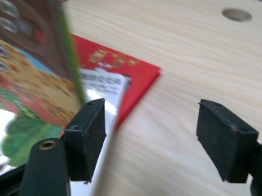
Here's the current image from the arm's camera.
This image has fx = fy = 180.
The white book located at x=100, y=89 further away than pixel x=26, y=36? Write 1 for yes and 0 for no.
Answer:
1
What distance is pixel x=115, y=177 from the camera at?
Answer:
139 millimetres
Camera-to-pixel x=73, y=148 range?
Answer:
65 millimetres
